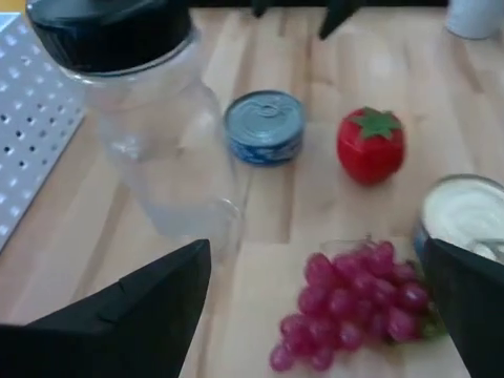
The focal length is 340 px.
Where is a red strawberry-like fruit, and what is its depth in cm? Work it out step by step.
Pixel: (371, 134)
Endpoints: (371, 108), (371, 184)
Size in the image = 184 - 108 = 76 px
Real size ≈ 6.9 cm
Depth = focal length · real size / size in the image = 340 · 6.9 / 76 = 30.9 cm
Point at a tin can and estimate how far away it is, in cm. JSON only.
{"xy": [473, 211], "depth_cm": 26.5}
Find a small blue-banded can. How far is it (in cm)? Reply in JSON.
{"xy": [266, 113], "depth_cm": 35.0}
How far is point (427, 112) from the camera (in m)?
0.393
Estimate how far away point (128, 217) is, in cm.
32.1
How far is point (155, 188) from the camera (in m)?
0.212
